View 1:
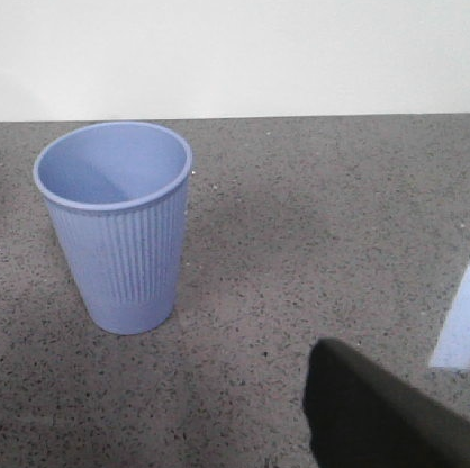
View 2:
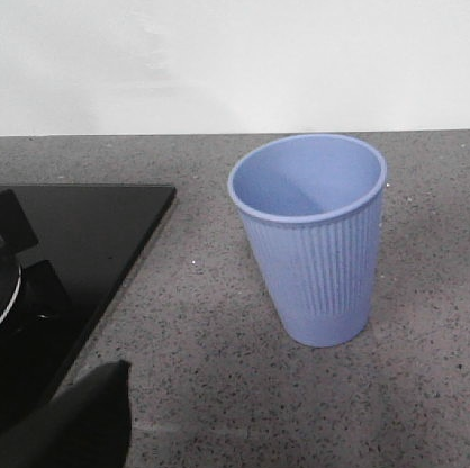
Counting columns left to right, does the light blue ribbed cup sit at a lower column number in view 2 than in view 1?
no
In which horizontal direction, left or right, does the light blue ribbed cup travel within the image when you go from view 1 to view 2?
right
